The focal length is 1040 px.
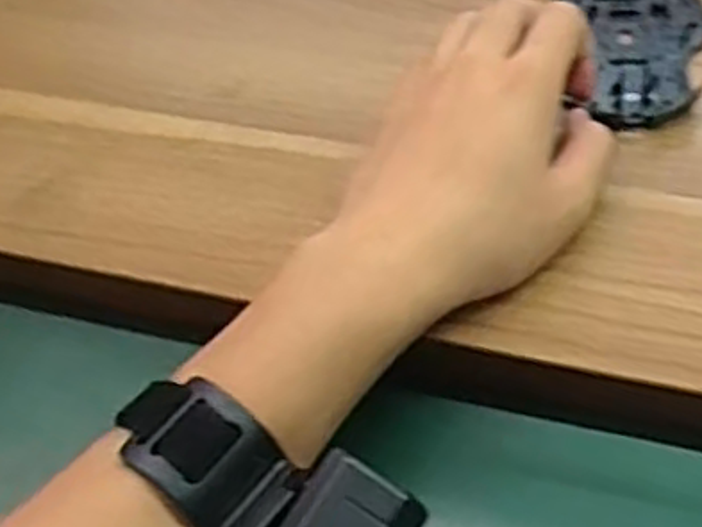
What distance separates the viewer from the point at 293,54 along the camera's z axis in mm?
509

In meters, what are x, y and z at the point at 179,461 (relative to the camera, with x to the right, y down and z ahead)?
(-0.051, 0.060, 0.317)

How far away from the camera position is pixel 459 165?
375 millimetres

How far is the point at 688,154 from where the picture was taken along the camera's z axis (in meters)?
0.430

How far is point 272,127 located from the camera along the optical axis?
0.475m

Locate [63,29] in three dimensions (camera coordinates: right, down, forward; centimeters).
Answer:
(-15.2, -12.4, 56.7)

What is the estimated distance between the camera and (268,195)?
0.451m

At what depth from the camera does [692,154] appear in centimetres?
43.1

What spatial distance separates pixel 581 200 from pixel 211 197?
158 mm

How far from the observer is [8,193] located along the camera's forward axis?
1.585ft

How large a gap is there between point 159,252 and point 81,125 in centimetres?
7.8

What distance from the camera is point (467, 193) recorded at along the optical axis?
1.220 ft

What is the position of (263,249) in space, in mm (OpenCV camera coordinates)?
(-37, -6, 444)

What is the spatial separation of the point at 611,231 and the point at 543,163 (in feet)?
0.135

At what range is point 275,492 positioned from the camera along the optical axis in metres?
0.329

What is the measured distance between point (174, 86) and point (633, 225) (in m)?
0.230

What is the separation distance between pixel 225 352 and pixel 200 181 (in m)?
0.125

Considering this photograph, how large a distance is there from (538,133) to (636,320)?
79mm
